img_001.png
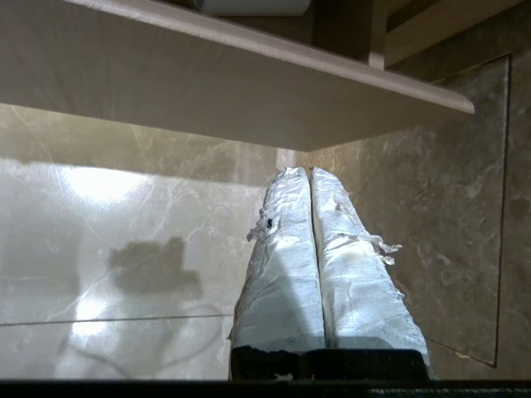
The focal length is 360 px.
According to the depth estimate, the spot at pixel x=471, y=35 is 35 cm from the camera.
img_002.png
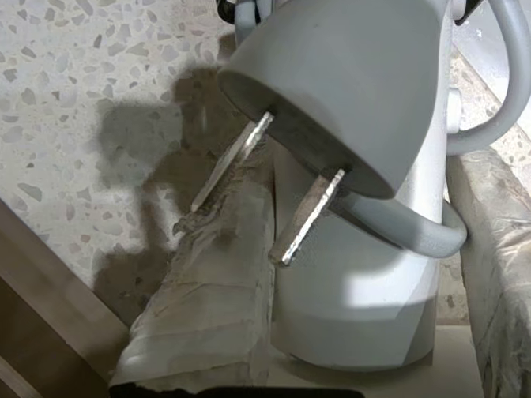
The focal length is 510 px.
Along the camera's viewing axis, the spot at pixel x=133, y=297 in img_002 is 15 cm out.
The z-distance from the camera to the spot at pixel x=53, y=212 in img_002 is 15 cm.
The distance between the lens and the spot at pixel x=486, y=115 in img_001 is 33 cm.
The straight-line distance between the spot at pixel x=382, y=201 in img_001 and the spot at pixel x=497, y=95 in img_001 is 18 cm.
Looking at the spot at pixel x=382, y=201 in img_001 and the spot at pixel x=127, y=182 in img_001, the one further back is the spot at pixel x=127, y=182 in img_001.
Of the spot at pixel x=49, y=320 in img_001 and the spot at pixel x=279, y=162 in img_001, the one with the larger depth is the spot at pixel x=279, y=162 in img_001.
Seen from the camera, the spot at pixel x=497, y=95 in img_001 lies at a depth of 32 cm.
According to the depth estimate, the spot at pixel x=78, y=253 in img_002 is 15 cm from the camera.
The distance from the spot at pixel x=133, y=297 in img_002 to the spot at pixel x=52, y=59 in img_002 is 7 cm.
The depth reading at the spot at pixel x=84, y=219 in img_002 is 15 cm.
